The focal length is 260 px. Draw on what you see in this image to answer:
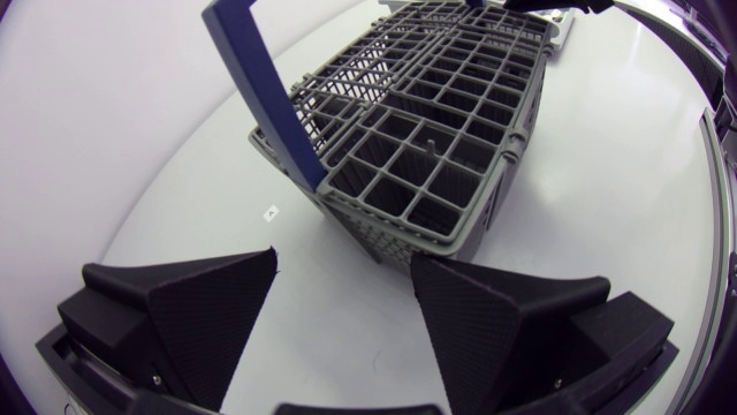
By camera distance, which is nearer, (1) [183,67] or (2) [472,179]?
(2) [472,179]

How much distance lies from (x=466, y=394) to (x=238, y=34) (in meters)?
0.14

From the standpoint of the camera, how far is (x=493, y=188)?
0.09 m

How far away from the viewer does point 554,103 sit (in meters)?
0.24

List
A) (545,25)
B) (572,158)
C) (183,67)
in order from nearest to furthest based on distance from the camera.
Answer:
(545,25)
(572,158)
(183,67)

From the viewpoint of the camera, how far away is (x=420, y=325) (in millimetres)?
172

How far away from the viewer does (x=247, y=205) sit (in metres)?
0.30

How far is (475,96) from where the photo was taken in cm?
12.0

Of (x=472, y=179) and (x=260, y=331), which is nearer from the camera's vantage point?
(x=472, y=179)

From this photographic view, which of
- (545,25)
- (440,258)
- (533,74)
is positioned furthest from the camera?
(545,25)

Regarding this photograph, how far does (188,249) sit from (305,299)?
20.6 centimetres

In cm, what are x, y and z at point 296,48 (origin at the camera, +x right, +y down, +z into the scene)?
(-14.4, -32.7, 54.1)

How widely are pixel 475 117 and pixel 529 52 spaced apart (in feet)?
0.27

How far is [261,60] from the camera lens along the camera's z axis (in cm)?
8.9

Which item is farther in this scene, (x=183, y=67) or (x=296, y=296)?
(x=183, y=67)

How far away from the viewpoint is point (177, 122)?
0.46 m

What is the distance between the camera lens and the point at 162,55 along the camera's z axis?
36.9cm

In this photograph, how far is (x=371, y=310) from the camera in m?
0.19

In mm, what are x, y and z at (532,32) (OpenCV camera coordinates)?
(131, -116, 137)

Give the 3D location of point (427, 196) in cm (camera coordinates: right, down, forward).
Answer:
(2.9, 0.4, 10.5)

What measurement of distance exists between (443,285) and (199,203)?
0.38 metres

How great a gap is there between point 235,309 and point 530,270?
199mm

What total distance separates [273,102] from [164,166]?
1.825ft
